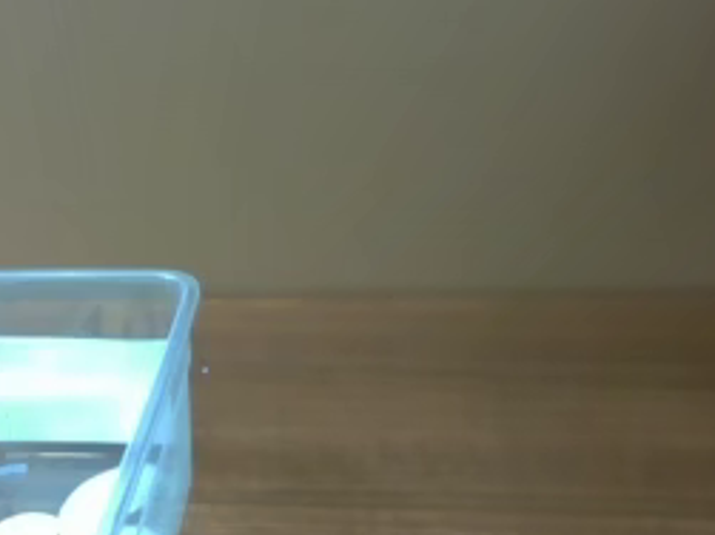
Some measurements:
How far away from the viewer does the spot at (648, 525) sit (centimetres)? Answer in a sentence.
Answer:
The spot at (648, 525) is at a depth of 41.3 cm.
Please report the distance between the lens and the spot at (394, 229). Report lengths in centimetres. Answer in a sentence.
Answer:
From the lens, the spot at (394, 229) is about 62.8 cm away.
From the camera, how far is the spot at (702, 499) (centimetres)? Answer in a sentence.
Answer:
The distance from the camera to the spot at (702, 499) is 43.2 cm.
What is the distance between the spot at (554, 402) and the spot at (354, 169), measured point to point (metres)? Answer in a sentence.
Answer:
A string stretched from the spot at (554, 402) to the spot at (354, 169) would measure 0.202 m.
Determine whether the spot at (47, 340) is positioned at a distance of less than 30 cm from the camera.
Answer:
Nope.
